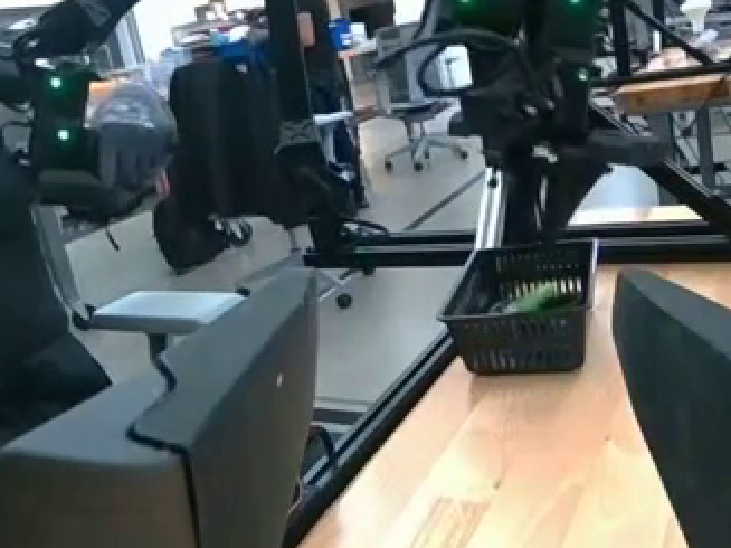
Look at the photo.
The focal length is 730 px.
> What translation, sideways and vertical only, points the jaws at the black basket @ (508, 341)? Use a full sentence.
The alignment correction needed for the black basket @ (508, 341) in the gripper's frame is 6.1 cm right and 23.7 cm down.
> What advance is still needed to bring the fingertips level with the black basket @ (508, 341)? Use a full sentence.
The fingertips would come level with the black basket @ (508, 341) after a forward move of 35.2 cm.
